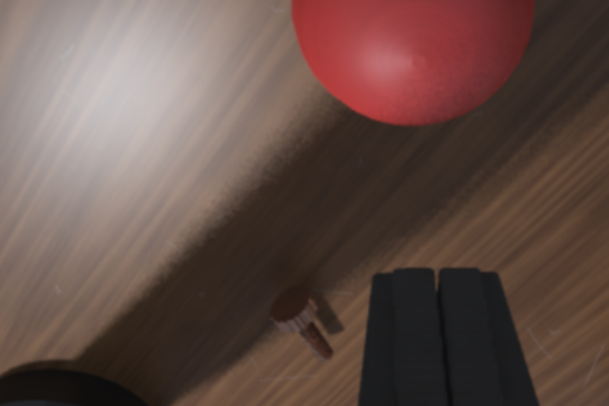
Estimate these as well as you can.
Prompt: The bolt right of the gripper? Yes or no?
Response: no

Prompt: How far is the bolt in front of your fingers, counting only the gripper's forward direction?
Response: Approximately 11.4 centimeters.

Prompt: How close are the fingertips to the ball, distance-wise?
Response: 7.6 centimeters in a straight line.

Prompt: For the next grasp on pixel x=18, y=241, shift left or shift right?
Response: Left, I think.

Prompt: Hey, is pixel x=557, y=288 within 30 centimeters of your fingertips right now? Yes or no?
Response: yes

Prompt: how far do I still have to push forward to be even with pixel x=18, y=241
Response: Estimated 13.3 centimeters.

